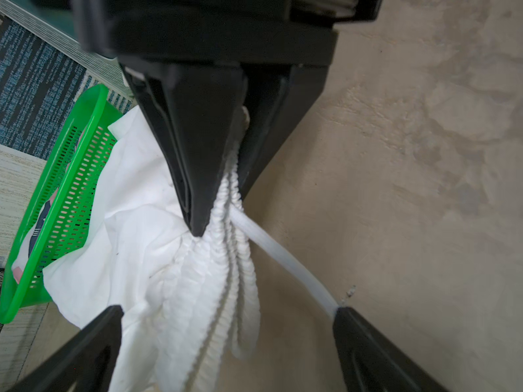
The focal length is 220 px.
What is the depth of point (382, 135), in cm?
15.1
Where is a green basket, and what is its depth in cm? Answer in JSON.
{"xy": [62, 235], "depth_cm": 32.8}
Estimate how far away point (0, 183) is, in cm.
45.5
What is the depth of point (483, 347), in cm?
9.7
